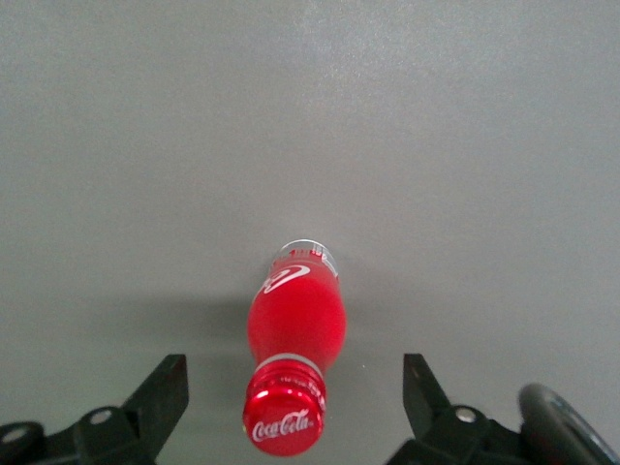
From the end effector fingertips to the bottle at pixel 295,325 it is 1.8 cm.
